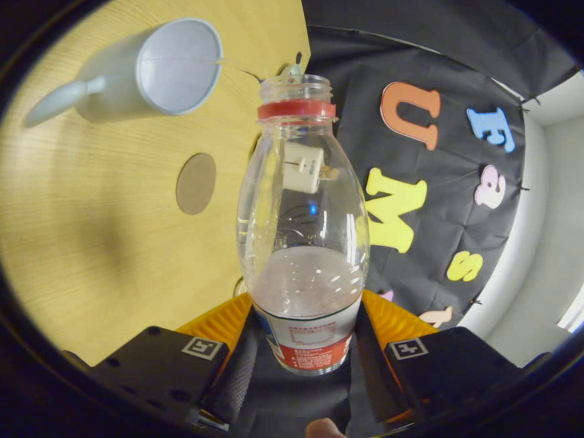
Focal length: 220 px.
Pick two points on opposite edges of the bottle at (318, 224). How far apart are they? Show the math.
Actual size ≈ 5.8 cm
Opposite edges: (238, 227), (367, 223)
Size in pixels = √((367 − 238)² + (227 − 223)²) = 129 px
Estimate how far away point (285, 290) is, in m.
0.089
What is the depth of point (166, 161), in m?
0.244
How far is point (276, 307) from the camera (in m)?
0.091
